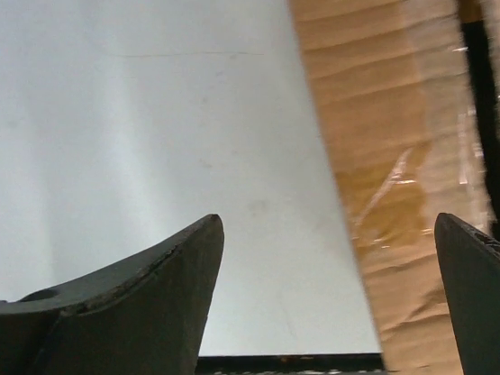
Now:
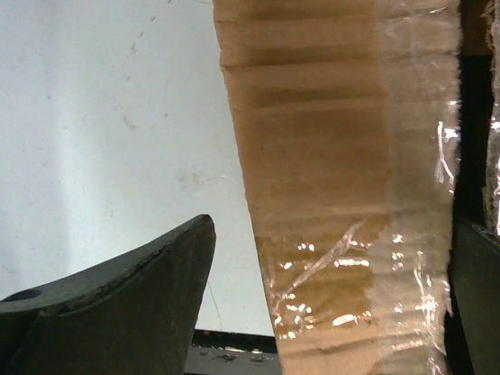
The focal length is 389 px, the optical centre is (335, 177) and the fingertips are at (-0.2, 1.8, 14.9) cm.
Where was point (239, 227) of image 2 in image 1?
[304, 243]
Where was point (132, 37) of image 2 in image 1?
[203, 90]
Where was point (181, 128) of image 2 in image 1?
[248, 161]
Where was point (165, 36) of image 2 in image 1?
[230, 87]
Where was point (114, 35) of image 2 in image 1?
[188, 91]
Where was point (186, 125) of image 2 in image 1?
[252, 158]
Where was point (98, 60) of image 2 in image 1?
[175, 114]
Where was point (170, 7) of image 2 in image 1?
[232, 62]
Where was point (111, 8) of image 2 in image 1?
[184, 70]
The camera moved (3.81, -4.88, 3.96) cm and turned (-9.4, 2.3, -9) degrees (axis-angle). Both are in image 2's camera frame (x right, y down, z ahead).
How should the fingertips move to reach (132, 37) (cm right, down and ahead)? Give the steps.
Match in image 1: (203, 90)
Lens distortion: small
Corrected for the turn = (203, 90) rotated by (9.4, -2.3, 9) degrees = (199, -5)
Disparity in x = 199 − 132 = 67 px
Pixels from centre = 199 − 335 = -136 px
Depth = (focal length × move right − pixels from centre × move ahead) / disparity = (389 × 3.81 − (-136) × 3.96) / 67 = (1482.09 − (-538.56)) / 67 = 2020.65 / 67 = 30.2 cm
Right of the camera ≈ -16.0 cm
Down from the camera ≈ -11.0 cm
From the fingertips = (right, down, depth) − fingertips = (-16.0, -11.0, 30.2) − (-0.2, 1.8, 14.9) = (-15.8, -12.8, 15.3) cm
Would the fingertips close on that exact spot? no
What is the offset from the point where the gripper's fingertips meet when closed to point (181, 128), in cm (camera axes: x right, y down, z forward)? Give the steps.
Match in image 1: (248, 161)
Lens distortion: small
Corrected for the turn = (248, 161) rotated by (9.4, -2.3, 9) degrees = (238, 81)
Disparity in x = 238 − 181 = 57 px
Pixels from centre = 238 − 335 = -97 px
Depth = (focal length × move right − pixels from centre × move ahead) / disparity = (389 × 3.81 − (-97) × 3.96) / 57 = (1482.09 − (-384.12)) / 57 = 1866.21 / 57 = 32.7 cm
Right of the camera = (x − centre x) × depth / focal length = (181 − 335) × 32.7 / 389 = -12.9 cm
Down from the camera = (y − centre y) × depth / focal length = (128 − 177) × 32.7 / 389 = -4.1 cm
From the fingertips = (right, down, depth) − fingertips = (-12.9, -4.1, 32.7) − (-0.2, 1.8, 14.9) = (-12.7, -5.9, 17.8) cm
Would the fingertips close on that exact spot? no
